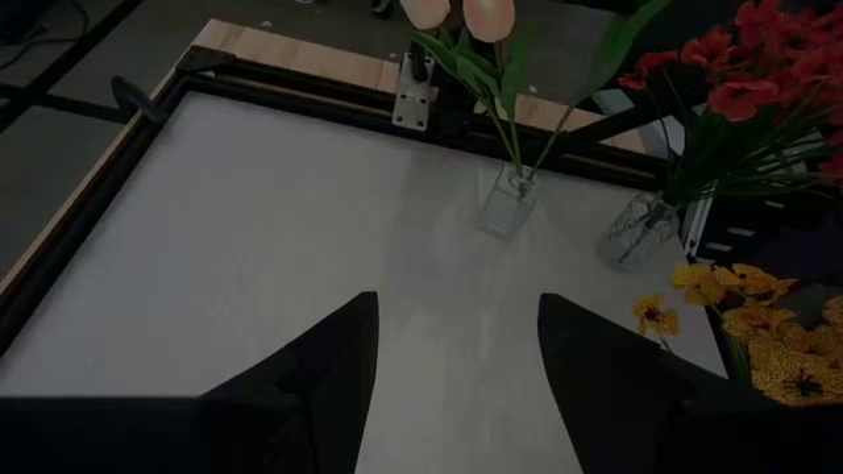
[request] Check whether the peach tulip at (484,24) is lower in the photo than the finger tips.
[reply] no
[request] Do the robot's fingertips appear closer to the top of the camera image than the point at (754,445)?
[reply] yes
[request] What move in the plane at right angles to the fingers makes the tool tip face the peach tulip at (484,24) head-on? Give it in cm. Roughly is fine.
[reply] 3 right / 9 up
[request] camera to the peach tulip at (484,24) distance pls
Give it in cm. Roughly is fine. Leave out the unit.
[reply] 28
